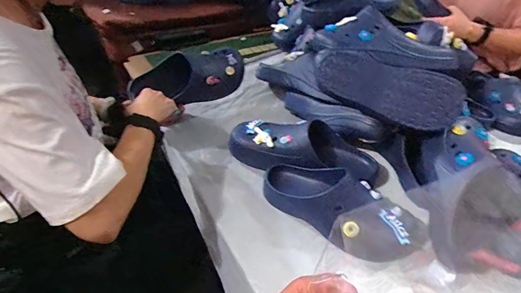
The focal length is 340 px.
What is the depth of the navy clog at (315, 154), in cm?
69.3
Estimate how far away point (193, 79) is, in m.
0.750
